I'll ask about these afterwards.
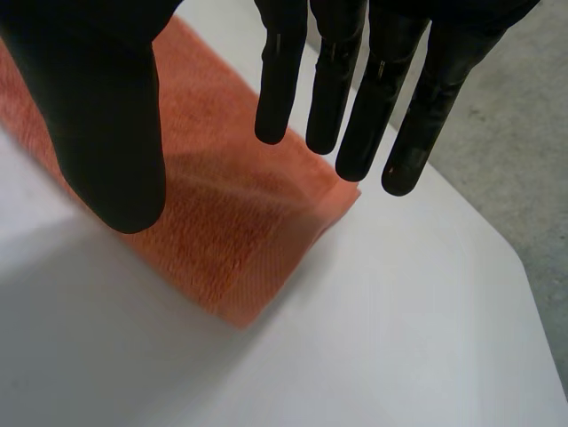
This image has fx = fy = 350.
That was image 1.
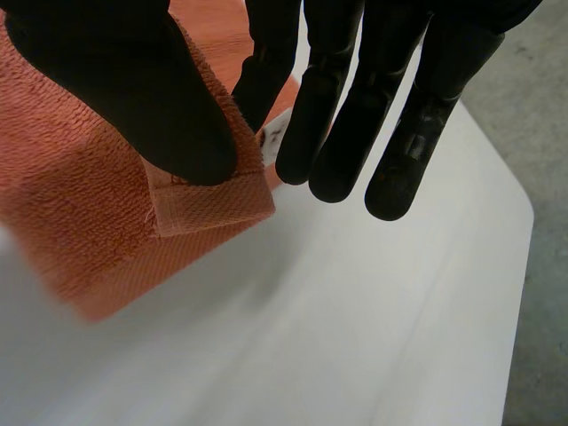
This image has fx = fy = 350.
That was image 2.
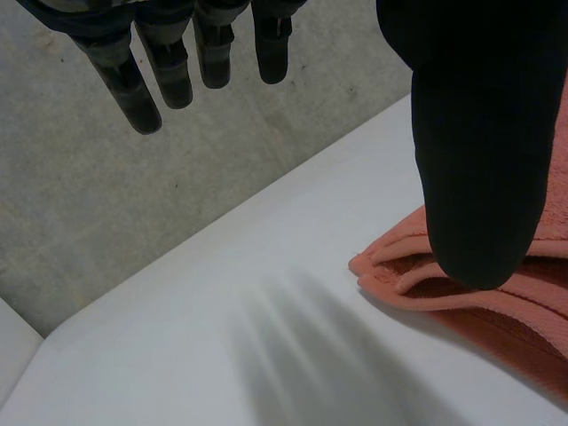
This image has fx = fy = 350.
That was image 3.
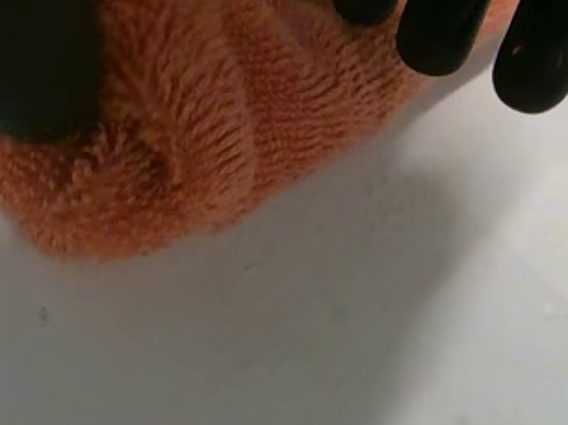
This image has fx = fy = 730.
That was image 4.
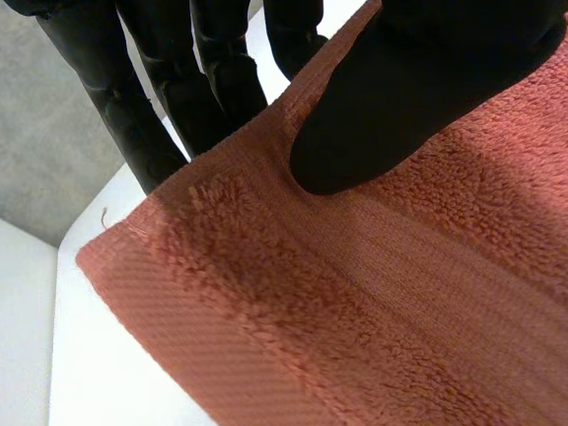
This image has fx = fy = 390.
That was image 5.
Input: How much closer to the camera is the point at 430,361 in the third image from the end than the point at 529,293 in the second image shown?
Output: 492 mm
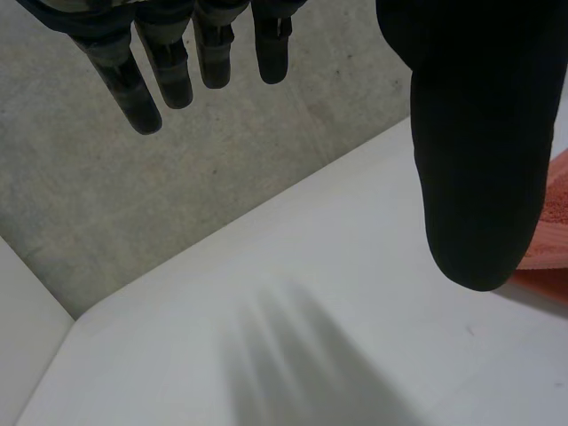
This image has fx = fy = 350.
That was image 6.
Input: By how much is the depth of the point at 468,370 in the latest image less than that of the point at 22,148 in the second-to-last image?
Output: 373 mm
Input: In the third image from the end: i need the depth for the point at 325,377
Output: ~197 mm
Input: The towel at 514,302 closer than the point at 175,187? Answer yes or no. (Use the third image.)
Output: Yes
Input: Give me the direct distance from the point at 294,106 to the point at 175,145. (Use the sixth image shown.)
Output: ~239 mm
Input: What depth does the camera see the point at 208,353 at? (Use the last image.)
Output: ~317 mm
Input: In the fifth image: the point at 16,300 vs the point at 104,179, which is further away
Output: The point at 104,179
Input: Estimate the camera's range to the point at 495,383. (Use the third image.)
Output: ~169 mm
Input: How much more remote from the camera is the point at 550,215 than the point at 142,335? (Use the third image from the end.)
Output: ~86 mm
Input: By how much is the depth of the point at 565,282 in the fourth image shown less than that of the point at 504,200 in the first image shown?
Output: 351 mm
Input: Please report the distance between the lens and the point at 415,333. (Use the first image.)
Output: ~258 mm
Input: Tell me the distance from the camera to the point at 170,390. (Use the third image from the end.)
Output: ~179 mm
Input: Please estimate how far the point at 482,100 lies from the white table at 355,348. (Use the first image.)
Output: ~525 mm
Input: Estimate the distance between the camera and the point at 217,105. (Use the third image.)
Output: ~670 mm
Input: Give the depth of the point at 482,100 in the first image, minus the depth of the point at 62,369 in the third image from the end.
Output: 393 mm
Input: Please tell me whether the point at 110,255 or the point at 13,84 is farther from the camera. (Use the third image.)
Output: The point at 110,255
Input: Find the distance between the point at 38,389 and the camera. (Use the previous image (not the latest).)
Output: ~347 mm
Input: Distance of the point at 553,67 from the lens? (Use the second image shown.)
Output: ~512 mm
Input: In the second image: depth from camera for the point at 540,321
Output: ~702 mm
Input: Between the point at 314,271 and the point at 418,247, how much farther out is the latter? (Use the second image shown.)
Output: ~82 mm
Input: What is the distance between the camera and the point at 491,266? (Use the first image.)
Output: ~459 mm
